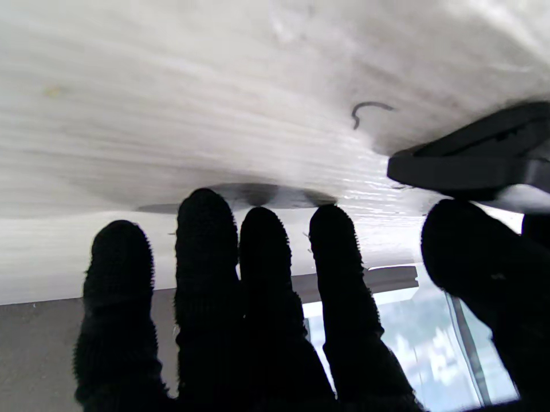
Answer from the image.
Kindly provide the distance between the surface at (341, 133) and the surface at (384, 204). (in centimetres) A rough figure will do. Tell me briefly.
As the crow flies, the surface at (341, 133) to the surface at (384, 204) is 8 centimetres.
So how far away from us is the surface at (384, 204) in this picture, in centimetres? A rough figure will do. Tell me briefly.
The camera is separated from the surface at (384, 204) by 15 centimetres.
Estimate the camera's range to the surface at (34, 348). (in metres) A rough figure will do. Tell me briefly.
From where the picture was taken, the surface at (34, 348) is about 0.34 metres away.
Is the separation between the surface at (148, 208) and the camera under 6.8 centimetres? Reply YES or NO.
NO.
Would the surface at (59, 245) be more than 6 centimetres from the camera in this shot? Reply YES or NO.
YES.
